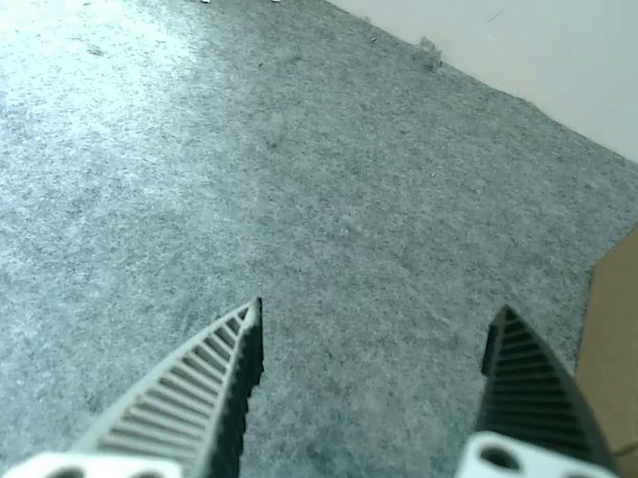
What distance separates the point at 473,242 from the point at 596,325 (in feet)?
0.271

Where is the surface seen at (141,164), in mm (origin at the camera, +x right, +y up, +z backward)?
(-104, 44, -278)

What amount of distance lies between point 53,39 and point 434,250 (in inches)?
11.84

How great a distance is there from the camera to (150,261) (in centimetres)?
23.9

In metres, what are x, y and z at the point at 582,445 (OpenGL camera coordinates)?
(0.043, -0.034, -0.078)

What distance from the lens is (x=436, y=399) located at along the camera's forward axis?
0.229m

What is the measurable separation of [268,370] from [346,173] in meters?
0.153

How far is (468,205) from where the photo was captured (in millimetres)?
331

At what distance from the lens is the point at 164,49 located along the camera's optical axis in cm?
36.0

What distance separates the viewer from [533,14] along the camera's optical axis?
1.356ft

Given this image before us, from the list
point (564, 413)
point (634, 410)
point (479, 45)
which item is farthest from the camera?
point (479, 45)

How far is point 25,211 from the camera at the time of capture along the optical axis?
0.239 metres

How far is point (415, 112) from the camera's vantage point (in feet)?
1.292

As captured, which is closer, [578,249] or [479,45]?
[578,249]

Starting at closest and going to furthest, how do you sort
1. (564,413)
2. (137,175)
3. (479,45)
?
(564,413)
(137,175)
(479,45)

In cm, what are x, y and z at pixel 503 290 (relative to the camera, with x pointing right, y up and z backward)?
(11.1, -3.1, -28.7)

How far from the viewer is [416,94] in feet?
1.361

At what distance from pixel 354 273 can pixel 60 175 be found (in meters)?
0.170

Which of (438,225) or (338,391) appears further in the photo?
(438,225)

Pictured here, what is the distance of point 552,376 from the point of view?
9.5 centimetres

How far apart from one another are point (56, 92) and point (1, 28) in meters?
0.081

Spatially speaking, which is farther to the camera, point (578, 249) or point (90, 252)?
point (578, 249)

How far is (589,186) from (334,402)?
0.297 metres
